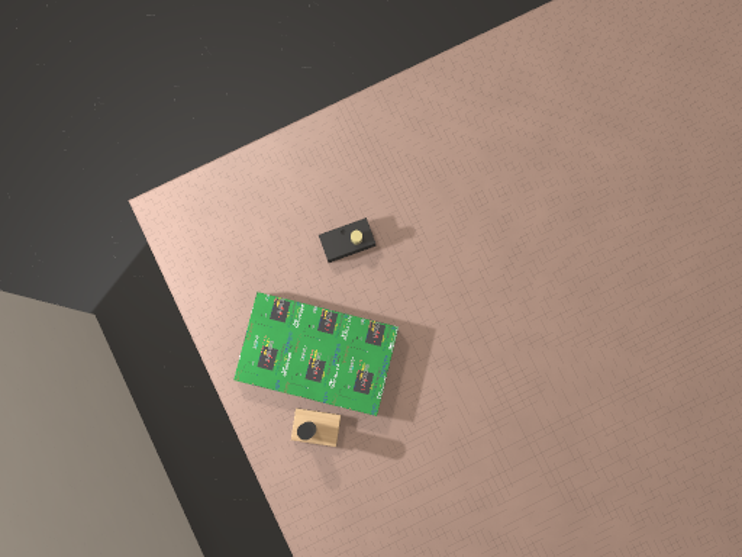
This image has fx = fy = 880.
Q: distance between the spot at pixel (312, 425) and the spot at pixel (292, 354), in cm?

10.0

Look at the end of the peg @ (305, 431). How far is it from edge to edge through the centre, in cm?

2.1

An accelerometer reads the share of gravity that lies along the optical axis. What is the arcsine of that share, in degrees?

83

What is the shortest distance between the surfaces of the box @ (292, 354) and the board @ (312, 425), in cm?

1.0

